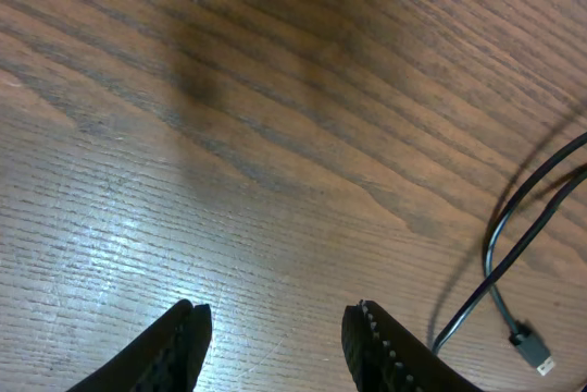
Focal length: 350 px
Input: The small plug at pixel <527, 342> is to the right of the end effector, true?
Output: Yes.
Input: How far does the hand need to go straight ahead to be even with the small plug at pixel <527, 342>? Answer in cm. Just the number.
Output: 9.2
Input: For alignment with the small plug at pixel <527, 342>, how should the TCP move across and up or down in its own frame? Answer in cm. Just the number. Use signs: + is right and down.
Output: (16.3, 11.2)
